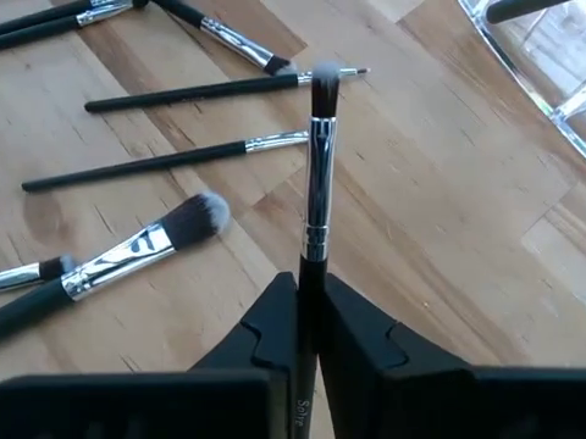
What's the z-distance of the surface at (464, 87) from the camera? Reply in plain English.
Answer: Estimated at 7.9 inches.
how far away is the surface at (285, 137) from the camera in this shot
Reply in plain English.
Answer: Somewhere near 7.4 inches.
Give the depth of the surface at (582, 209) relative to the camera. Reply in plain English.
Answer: I'd estimate 7.2 inches.
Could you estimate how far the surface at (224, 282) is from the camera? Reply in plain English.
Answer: 6.6 inches, roughly.
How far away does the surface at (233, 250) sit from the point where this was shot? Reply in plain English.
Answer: 6.8 inches, roughly.
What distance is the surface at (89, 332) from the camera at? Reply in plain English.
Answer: About 6.3 inches from the camera.
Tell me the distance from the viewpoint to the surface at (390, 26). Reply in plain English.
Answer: Around 8.3 inches.
